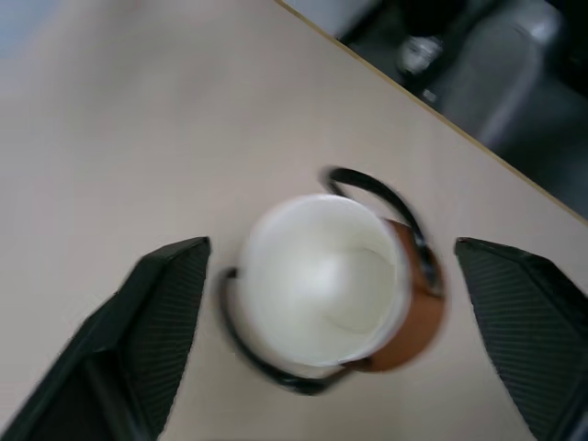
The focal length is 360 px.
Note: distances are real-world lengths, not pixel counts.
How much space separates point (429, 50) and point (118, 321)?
1.07 metres

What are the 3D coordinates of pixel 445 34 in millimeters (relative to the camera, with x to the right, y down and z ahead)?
(381, -476, 907)

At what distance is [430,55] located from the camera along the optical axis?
3.103 feet

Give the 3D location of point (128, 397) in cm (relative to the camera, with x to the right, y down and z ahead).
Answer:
(-2.9, 3.0, 6.2)

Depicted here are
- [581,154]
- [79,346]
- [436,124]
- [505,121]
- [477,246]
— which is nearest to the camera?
[79,346]

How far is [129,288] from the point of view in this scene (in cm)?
6.9

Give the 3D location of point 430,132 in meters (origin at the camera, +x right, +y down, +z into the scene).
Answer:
(0.100, -0.066, 0.266)

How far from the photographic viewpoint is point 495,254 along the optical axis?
0.281 feet

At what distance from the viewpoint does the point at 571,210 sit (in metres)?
0.23

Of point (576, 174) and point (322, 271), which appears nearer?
point (322, 271)

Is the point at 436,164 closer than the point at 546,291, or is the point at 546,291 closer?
the point at 546,291

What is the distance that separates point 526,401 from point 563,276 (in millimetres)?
27

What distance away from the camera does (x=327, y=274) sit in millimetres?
218

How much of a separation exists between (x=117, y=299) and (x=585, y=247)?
25.7cm

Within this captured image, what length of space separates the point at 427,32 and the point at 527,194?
823 mm

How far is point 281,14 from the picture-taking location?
0.34 meters

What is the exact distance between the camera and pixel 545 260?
7.7 cm

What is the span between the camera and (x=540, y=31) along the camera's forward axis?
30.4 cm

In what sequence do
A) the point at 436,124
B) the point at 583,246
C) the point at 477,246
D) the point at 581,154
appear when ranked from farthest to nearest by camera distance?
the point at 581,154, the point at 436,124, the point at 583,246, the point at 477,246

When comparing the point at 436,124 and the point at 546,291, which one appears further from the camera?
the point at 436,124

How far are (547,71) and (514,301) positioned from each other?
343 mm

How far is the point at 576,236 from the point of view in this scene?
0.720 ft

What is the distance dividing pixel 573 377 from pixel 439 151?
22.0 cm
